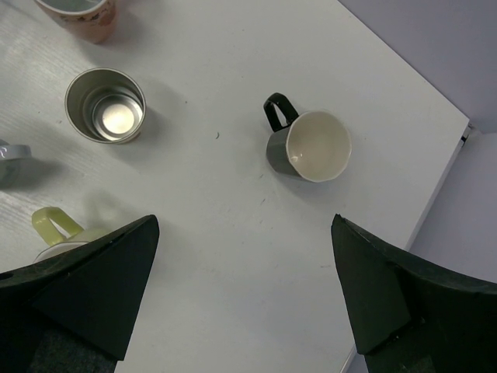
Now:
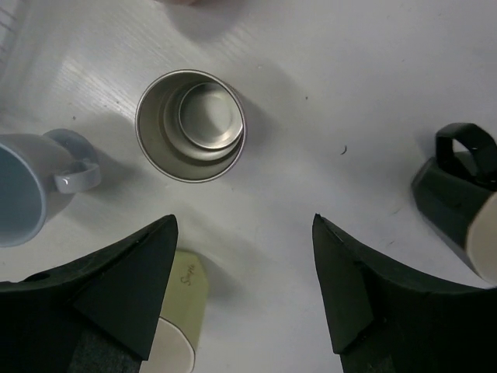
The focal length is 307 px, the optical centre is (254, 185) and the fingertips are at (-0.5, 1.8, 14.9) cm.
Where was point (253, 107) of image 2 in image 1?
[148, 109]
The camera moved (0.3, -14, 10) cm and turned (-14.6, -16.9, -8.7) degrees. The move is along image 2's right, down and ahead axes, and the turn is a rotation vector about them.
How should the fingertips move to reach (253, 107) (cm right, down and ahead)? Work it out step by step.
Match in image 1: (148, 109)
Lens distortion: small
Corrected for the turn = (148, 109) rotated by (14.6, 16.9, 8.7) degrees = (256, 15)
Disparity in y = 15 − 107 = -92 px
Pixels from centre = 15 − 185 = -170 px
Depth = (focal length × move down − pixels from centre × move ahead) / disparity = (307 × (-14) − (-170) × 10) / (-92) = (-4298 − (-1700)) / (-92) = -2598 / (-92) = 28.2 cm
Right of the camera = (x − centre x) × depth / focal length = (253 − 254) × 28.2 / 307 = -0.1 cm
Down from the camera = (y − centre y) × depth / focal length = (107 − 185) × 28.2 / 307 = -7.2 cm
Offset = (right, down, depth) − fingertips = (-0.1, -7.2, 28.2) − (-0.5, 1.8, 14.9) = (0.4, -9.0, 13.3) cm
Would closing now pinch that exact spot? no
